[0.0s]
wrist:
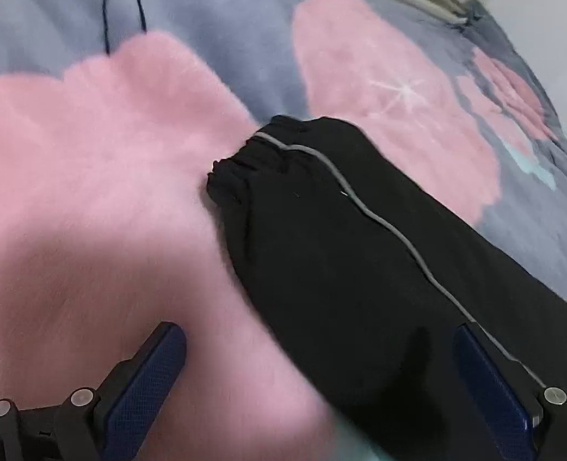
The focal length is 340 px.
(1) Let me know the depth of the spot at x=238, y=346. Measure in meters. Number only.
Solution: 0.119
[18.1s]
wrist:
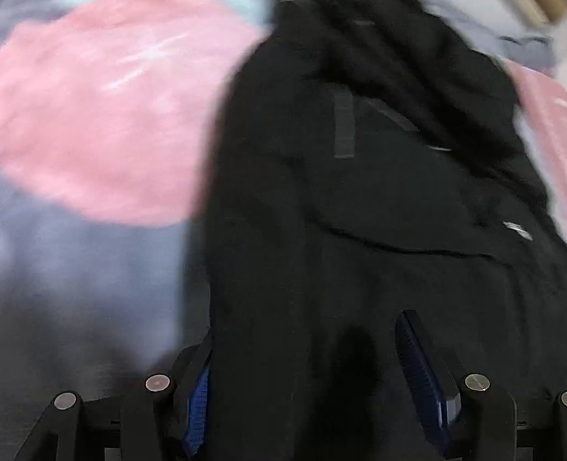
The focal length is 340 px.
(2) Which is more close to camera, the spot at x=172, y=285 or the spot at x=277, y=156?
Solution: spot at x=172, y=285
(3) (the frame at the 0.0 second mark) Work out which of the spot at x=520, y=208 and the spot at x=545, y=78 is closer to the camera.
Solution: spot at x=520, y=208
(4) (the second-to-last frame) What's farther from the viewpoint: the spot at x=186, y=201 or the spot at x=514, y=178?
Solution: spot at x=514, y=178
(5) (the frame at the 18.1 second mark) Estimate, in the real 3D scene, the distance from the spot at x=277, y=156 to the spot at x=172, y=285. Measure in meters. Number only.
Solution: 0.084
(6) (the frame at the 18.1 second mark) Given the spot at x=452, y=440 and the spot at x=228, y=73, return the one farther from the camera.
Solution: spot at x=228, y=73
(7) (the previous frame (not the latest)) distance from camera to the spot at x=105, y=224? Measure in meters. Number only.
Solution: 0.121
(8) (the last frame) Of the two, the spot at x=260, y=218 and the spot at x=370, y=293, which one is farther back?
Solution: spot at x=370, y=293
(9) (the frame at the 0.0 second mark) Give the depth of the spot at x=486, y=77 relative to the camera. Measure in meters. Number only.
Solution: 0.573
